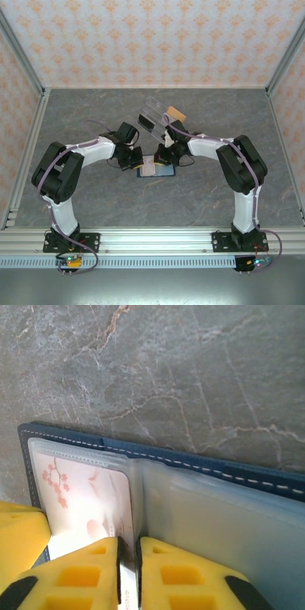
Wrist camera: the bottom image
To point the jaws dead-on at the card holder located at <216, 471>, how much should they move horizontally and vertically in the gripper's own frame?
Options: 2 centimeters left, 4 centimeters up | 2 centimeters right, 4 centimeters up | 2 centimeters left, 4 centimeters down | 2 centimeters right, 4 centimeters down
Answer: 2 centimeters right, 4 centimeters up
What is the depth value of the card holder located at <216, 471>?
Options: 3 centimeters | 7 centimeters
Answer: 7 centimeters
